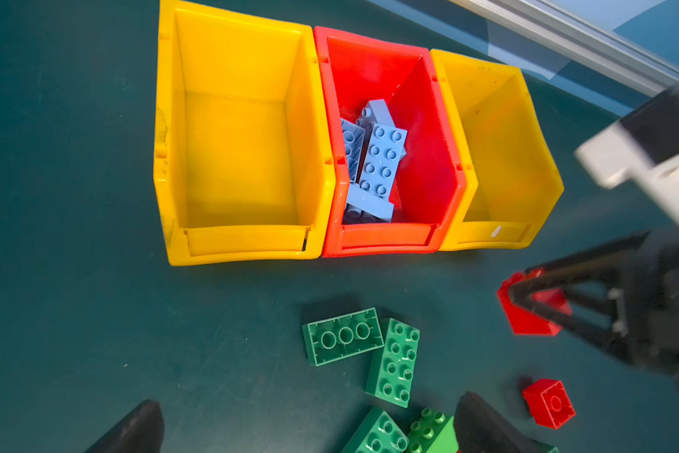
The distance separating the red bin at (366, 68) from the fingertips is 28 cm.
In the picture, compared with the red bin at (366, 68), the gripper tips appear lower.
